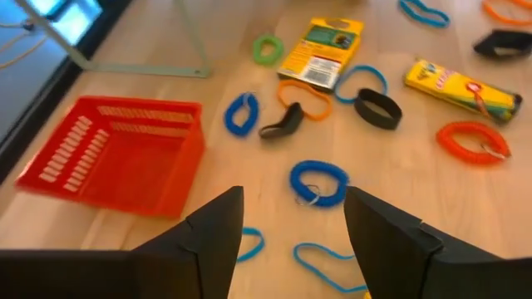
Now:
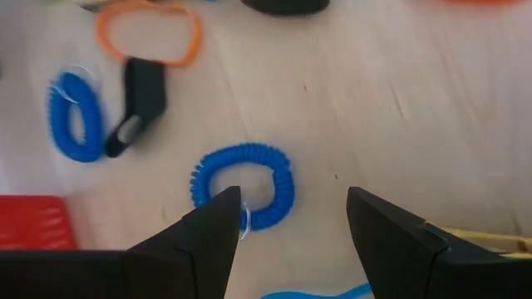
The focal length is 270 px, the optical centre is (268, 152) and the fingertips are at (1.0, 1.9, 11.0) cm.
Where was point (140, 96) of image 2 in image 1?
[292, 119]
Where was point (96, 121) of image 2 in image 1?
[253, 120]
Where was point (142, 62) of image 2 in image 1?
[300, 107]
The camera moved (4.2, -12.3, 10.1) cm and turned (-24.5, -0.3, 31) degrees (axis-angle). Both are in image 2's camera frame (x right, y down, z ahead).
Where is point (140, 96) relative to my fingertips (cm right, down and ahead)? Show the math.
Match in image 1: (292, 119)
Lens distortion: small
Corrected for the turn = (292, 119) rotated by (24.5, 0.3, -31) degrees = (239, -17)
Disparity in y = -17 − 96 = -113 px
Pixels from centre = -17 − 152 = -169 px
Depth = (focal length × move down − pixels from centre × move ahead) / disparity = (270 × (-12.3) − (-169) × 10.1) / (-113) = (-3321 − (-1706.9)) / (-113) = -1614.1 / (-113) = 14.3 cm
Right of the camera = (x − centre x) × depth / focal length = (140 − 268) × 14.3 / 270 = -6.8 cm
Down from the camera = (y − centre y) × depth / focal length = (96 − 152) × 14.3 / 270 = -3.0 cm
From the fingertips = (right, down, depth) − fingertips = (-6.8, -3.0, 14.3) − (1.0, 1.9, 11.0) = (-7.8, -4.9, 3.3) cm
Between the fingers? no
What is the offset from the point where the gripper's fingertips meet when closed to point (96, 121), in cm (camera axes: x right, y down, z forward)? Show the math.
Match in image 1: (253, 120)
Lens distortion: small
Corrected for the turn = (253, 120) rotated by (24.5, 0.3, -31) degrees = (202, 10)
Disparity in y = 10 − 121 = -111 px
Pixels from centre = 10 − 152 = -142 px
Depth = (focal length × move down − pixels from centre × move ahead) / disparity = (270 × (-12.3) − (-142) × 10.1) / (-111) = (-3321 − (-1434.2)) / (-111) = -1886.8 / (-111) = 17.0 cm
Right of the camera = (x − centre x) × depth / focal length = (96 − 268) × 17.0 / 270 = -10.8 cm
Down from the camera = (y − centre y) × depth / focal length = (121 − 152) × 17.0 / 270 = -2.0 cm
From the fingertips = (right, down, depth) − fingertips = (-10.8, -2.0, 17.0) − (1.0, 1.9, 11.0) = (-11.8, -3.9, 6.0) cm
Between the fingers? no
